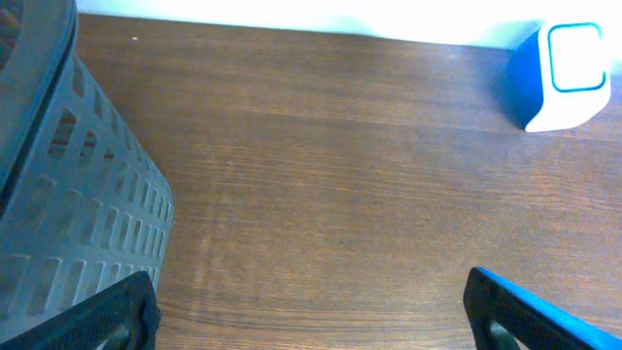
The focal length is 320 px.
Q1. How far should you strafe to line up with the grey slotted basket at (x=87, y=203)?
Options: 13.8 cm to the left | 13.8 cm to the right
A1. 13.8 cm to the left

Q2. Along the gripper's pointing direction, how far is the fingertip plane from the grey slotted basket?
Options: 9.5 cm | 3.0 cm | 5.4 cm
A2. 9.5 cm

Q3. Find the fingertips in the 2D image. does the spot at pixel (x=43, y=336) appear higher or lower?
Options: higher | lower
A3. lower

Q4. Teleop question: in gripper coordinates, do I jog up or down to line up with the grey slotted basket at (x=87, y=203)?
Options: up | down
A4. down

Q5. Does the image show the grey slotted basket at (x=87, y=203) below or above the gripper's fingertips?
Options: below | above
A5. above

